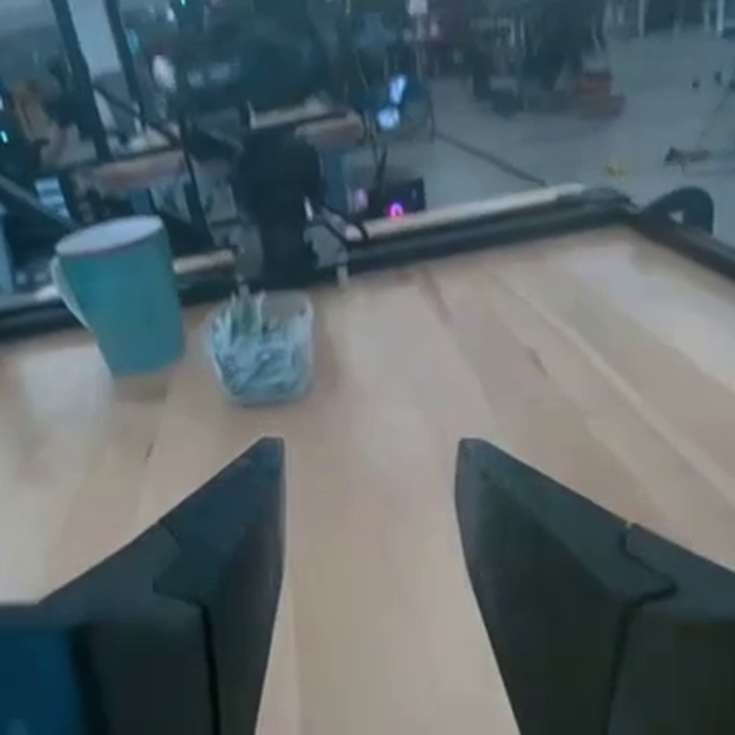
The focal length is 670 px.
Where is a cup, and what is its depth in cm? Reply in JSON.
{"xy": [115, 272], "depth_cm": 55.5}
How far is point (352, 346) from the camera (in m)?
0.578
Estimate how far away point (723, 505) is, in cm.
33.0
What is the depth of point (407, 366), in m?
0.525
